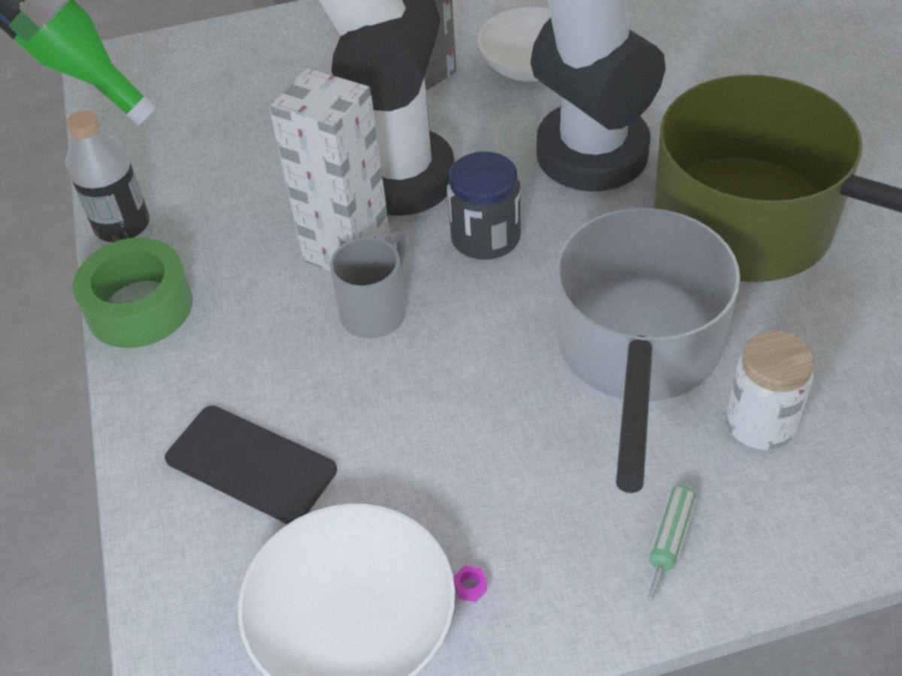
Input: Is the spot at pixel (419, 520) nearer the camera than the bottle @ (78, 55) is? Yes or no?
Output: Yes
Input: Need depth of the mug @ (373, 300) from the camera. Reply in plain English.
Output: The depth is 42.9 inches.
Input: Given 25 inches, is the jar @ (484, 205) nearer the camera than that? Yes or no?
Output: No
